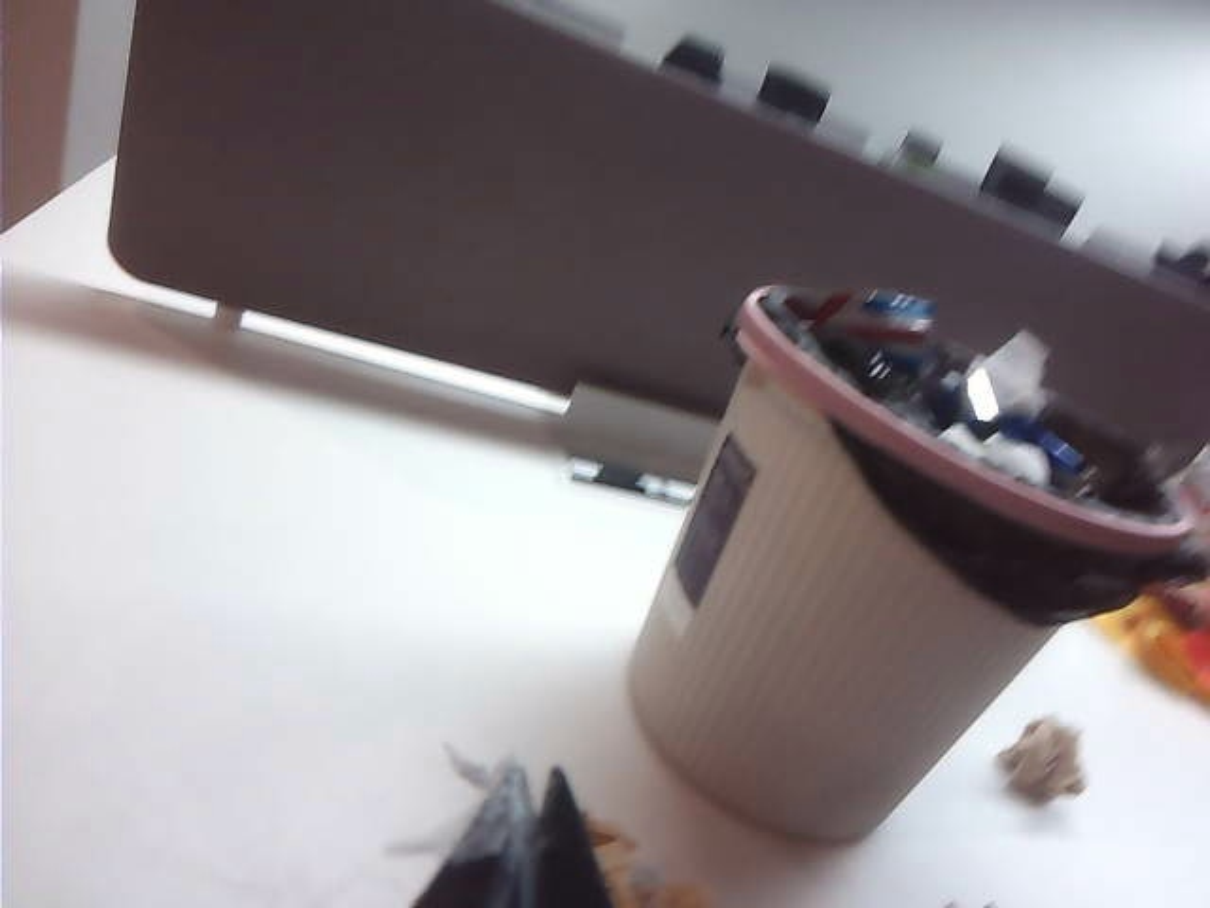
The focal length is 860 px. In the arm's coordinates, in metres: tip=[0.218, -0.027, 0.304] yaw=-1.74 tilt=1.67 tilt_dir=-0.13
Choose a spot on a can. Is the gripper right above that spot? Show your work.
Can: pixel (832, 627)
Spot straight below the gripper: below the image
Offset right in the image ≈ 0.167 m
Offset up in the image ≈ 0.287 m
Image right, in the arm's axes = (cos(yaw), sin(yaw)) = (cos(-1.74), sin(-1.74)) = (-0.168, -0.986)
Image up, in the arm's axes = (-sin(yaw), cos(yaw)) = (0.986, -0.168)
Move = offset right × image right + offset up × image up = 0.167 × (-0.168, -0.986) + 0.287 × (0.986, -0.168) = (0.255, -0.213) m
Goal = tip + move = (0.218, -0.027) + (0.255, -0.213) = (0.473, -0.240) m
Distance to move = √(0.255² + (-0.213)²) = 0.332 m
Lined up (within 0.02 m)? 0.332 ≥ 0.02, so no
